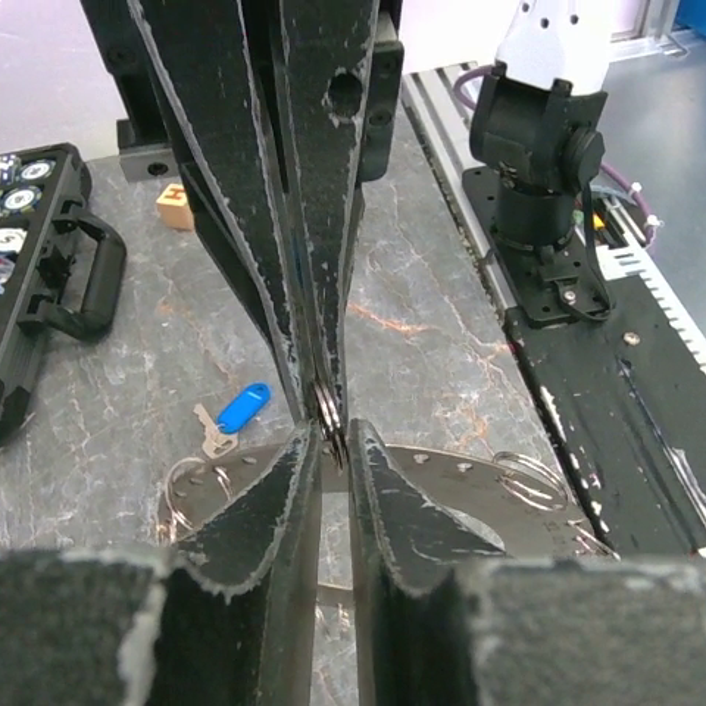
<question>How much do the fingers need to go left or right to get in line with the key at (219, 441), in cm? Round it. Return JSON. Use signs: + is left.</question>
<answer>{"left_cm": 8}</answer>
